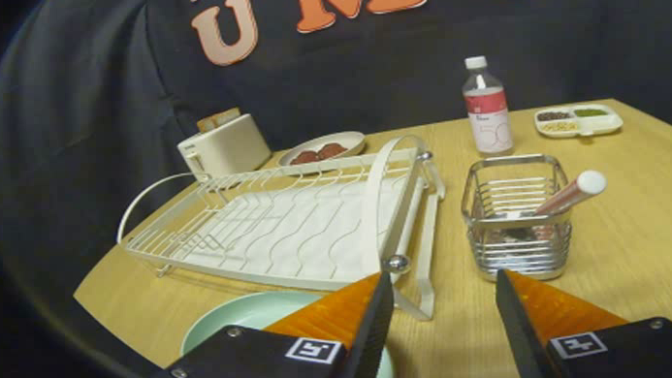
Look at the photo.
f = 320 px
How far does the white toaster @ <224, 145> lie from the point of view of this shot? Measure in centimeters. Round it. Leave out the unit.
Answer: 69
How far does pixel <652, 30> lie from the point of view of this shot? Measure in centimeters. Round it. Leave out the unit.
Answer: 35
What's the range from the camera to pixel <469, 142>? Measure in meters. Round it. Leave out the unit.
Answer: 0.52
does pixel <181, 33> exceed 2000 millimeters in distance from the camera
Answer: No.
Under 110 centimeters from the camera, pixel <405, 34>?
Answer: Yes.
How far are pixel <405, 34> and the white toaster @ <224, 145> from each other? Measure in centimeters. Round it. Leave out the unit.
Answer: 50
